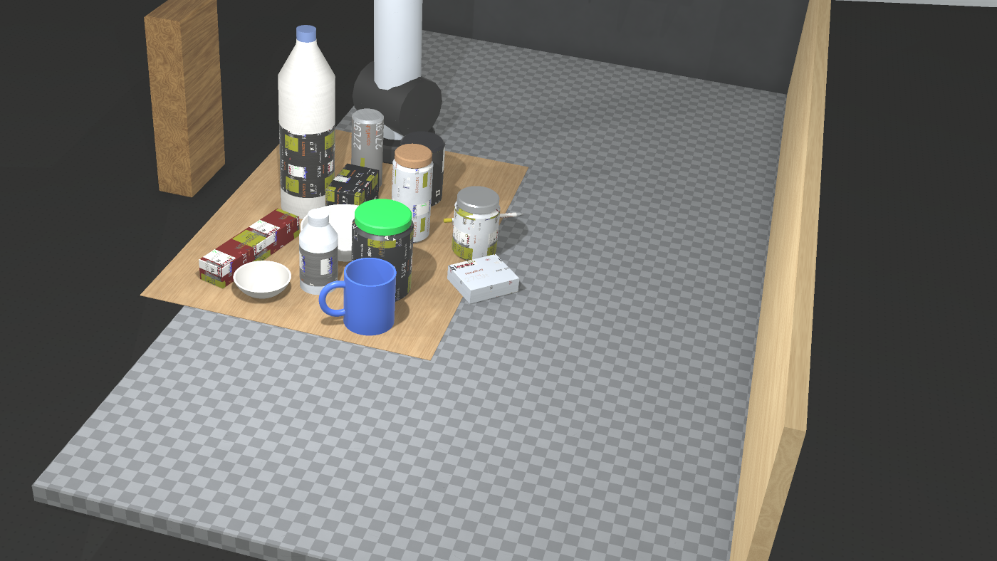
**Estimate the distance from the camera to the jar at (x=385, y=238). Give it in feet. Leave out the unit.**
5.6

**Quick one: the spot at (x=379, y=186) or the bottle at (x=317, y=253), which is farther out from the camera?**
spot at (x=379, y=186)

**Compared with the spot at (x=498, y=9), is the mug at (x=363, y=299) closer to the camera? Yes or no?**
Yes.

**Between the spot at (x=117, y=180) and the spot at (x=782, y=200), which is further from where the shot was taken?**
spot at (x=117, y=180)

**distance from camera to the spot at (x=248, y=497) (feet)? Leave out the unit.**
4.7

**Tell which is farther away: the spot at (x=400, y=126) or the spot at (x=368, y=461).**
spot at (x=400, y=126)

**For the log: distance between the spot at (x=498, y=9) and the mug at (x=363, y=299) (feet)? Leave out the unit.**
3.6

